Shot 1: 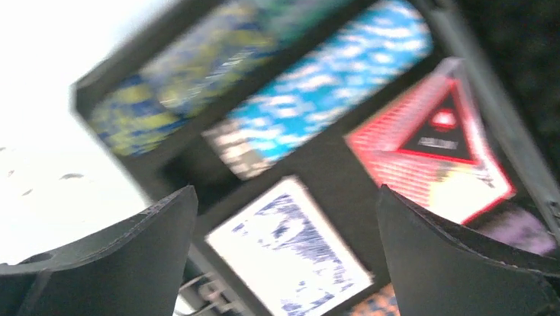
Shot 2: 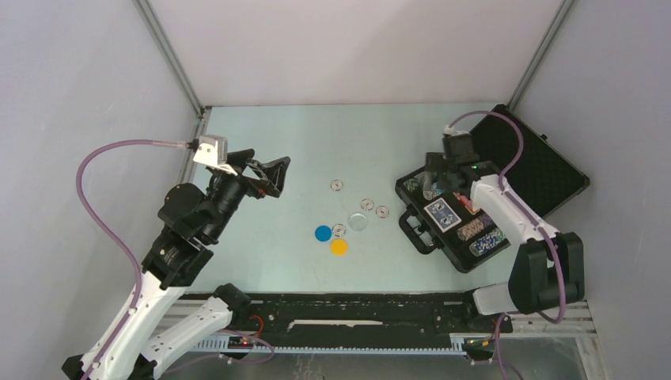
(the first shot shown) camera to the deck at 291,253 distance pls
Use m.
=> about 0.210 metres
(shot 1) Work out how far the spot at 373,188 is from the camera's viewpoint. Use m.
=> about 0.207 metres
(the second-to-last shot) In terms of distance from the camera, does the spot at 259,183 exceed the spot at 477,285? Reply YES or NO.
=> YES
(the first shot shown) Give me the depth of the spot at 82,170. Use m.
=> about 0.259 metres
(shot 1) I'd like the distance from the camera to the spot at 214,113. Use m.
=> about 0.198 metres
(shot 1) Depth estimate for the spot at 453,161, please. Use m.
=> about 0.185 metres
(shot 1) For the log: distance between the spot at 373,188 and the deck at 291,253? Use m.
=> about 0.066 metres
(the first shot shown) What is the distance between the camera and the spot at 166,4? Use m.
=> about 0.232 metres
